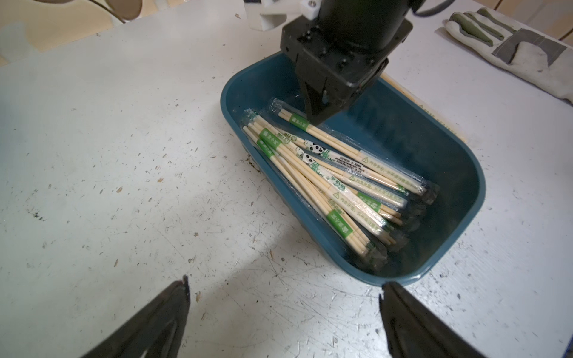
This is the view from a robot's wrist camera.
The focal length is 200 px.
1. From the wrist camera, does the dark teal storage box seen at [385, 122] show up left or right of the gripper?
Right, I think.
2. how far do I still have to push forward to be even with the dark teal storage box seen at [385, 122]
186mm.
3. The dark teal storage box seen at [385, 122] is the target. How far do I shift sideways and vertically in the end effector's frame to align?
You'd move 122mm right and 33mm up.
